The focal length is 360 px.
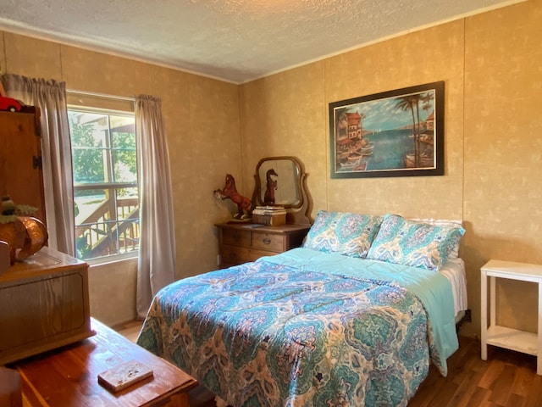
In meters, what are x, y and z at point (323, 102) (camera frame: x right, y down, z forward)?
(0.52, -0.99, 3.55)

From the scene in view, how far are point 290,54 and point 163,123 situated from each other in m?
1.38

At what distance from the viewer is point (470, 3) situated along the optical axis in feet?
8.19

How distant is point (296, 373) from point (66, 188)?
2.39 m

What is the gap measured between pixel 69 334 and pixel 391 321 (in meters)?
1.41

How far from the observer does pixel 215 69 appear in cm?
375

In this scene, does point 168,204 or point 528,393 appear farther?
point 168,204

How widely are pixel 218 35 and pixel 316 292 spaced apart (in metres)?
2.13

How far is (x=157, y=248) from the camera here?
3412mm

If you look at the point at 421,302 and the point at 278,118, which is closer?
the point at 421,302

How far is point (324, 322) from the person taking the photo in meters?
1.63

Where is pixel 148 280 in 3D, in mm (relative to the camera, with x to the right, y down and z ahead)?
(-1164, 729, 3436)

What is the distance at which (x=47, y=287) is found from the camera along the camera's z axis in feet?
3.34

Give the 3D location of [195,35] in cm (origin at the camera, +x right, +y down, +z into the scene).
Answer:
(-60, -133, 287)

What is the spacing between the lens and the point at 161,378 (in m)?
0.90

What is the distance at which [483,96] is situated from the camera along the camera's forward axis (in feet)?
8.69

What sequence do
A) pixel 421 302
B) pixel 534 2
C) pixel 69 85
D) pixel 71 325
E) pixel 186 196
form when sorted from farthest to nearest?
pixel 186 196
pixel 69 85
pixel 534 2
pixel 421 302
pixel 71 325

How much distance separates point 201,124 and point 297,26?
157 cm

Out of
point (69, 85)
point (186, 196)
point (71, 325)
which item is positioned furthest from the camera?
point (186, 196)

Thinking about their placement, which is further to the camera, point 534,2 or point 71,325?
point 534,2

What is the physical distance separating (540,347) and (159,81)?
369cm

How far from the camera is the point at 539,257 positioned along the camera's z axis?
2.49 m

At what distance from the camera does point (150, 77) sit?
347 cm
